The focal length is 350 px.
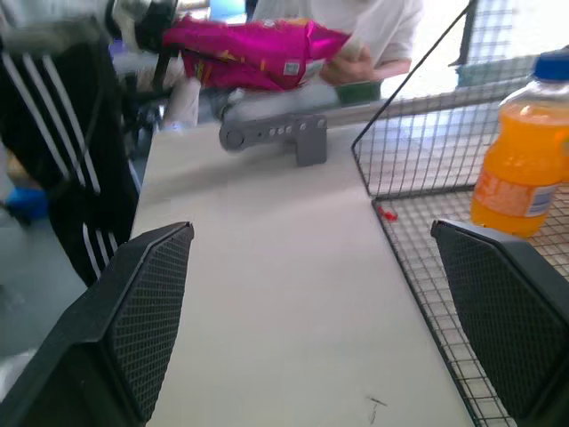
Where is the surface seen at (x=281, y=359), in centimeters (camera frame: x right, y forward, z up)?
(0.0, 25.4, -10.8)

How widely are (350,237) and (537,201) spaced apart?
0.531 feet

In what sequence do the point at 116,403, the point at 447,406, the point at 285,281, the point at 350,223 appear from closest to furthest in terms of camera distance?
the point at 116,403 → the point at 447,406 → the point at 285,281 → the point at 350,223

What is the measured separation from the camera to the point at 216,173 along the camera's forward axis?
495mm

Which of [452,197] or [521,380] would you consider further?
[452,197]

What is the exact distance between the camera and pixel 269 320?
11.15 inches

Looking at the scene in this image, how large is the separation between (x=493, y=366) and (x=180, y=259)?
2.96 inches

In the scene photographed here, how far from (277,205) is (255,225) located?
0.043 m

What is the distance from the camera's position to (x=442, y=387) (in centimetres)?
22.7

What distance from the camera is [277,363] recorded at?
0.829 feet

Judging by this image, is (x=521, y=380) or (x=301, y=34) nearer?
(x=521, y=380)

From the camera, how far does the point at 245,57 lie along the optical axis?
38.1 centimetres

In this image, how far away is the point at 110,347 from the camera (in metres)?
0.056

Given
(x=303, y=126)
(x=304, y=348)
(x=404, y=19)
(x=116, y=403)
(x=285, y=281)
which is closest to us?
(x=116, y=403)

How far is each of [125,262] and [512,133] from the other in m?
0.311

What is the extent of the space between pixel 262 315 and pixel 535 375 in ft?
0.790

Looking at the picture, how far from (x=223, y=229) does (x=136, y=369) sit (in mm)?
326

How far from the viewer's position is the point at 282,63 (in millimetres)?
379

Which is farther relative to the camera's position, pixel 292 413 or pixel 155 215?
pixel 155 215

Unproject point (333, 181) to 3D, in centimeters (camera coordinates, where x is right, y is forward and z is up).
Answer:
(6.7, 44.7, 3.9)

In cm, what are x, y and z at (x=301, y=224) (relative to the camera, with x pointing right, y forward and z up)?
(2.3, 38.1, -1.4)

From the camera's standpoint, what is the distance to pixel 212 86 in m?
0.421

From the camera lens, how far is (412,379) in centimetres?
23.3
